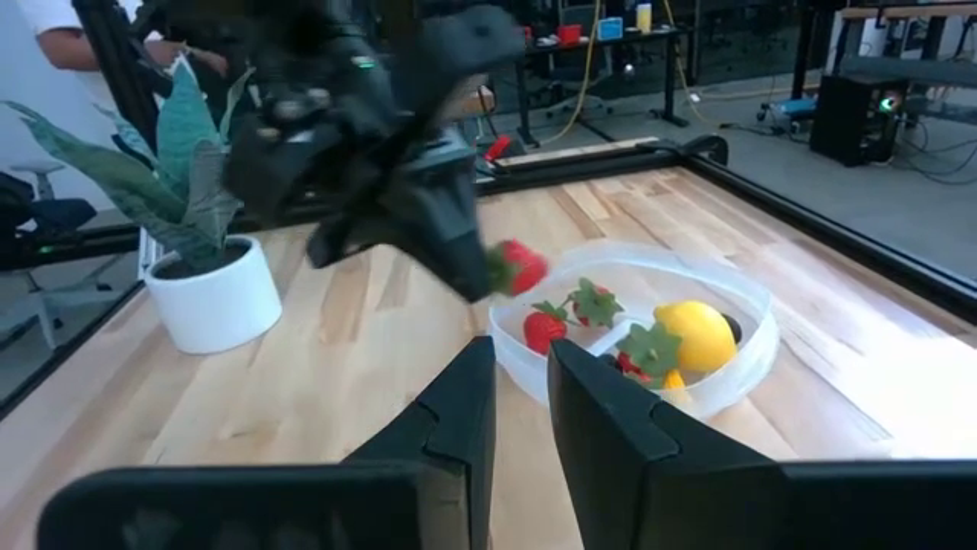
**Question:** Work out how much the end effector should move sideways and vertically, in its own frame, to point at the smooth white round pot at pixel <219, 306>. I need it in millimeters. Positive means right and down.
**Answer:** -240, 118

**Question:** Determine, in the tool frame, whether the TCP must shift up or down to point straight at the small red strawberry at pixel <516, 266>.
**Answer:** down

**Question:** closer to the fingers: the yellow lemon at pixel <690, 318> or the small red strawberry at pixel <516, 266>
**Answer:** small red strawberry

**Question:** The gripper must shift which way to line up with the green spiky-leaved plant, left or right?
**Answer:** left

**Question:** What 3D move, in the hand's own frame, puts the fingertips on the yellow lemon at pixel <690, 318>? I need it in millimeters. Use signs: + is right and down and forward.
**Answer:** 120, 83, 193

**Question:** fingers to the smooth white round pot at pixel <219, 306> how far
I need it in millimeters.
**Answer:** 395

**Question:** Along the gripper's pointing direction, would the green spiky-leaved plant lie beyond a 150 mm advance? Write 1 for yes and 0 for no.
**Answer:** 1

